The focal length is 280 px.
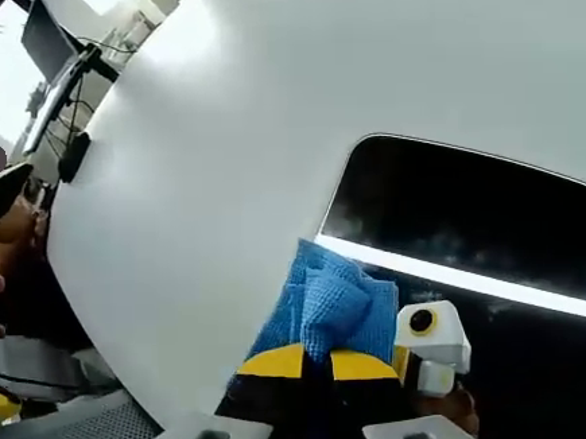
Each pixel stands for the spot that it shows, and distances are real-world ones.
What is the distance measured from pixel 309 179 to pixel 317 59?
117 mm

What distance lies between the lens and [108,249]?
9.98 inches

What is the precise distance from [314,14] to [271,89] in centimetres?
11.9

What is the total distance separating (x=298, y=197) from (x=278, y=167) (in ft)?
0.10

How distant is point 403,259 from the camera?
0.13m

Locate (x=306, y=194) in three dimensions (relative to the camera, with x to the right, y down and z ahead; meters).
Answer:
(0.008, -0.015, 0.170)

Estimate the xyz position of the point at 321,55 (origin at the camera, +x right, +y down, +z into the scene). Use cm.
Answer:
(2.3, -13.9, 21.2)

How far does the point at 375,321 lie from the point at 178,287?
5.67 inches

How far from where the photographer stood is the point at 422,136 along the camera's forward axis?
0.490ft

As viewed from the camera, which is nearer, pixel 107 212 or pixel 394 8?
pixel 394 8

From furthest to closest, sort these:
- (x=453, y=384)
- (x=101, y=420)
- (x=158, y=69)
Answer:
(x=158, y=69), (x=101, y=420), (x=453, y=384)

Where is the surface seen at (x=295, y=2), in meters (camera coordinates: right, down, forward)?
(0.002, -0.266, 0.272)

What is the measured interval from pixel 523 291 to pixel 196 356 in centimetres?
19.3

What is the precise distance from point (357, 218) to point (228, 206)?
9.2cm

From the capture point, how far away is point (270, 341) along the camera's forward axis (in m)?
0.12

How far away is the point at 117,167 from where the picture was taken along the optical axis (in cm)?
30.7

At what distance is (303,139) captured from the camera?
0.609ft

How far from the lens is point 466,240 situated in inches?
4.69

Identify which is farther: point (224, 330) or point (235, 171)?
point (235, 171)

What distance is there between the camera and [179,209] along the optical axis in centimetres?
21.6

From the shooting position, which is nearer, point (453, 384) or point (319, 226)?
point (453, 384)

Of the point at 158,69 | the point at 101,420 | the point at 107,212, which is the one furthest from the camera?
the point at 158,69

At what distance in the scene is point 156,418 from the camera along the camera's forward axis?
0.16 metres
